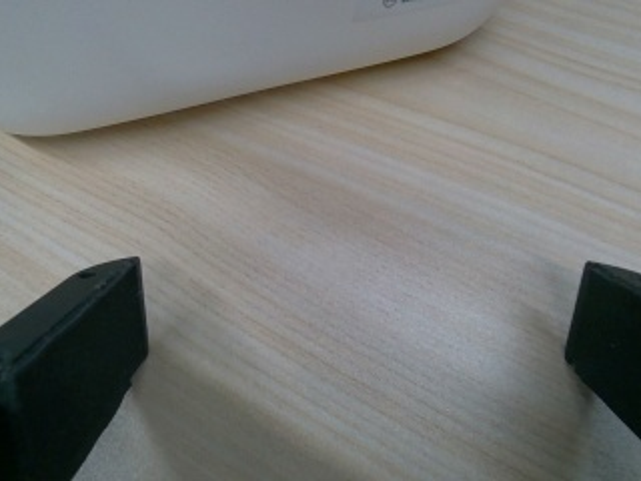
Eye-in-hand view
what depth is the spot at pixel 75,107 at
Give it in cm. Approximately 14.1 centimeters.
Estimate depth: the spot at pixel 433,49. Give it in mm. About 165 millimeters.
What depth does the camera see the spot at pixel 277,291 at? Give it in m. Depth: 0.133 meters.
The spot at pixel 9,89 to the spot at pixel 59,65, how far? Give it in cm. Straight line: 1.9 centimeters.
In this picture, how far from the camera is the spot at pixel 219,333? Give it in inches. It's roughly 5.0 inches from the lens.
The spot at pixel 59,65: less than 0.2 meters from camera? yes
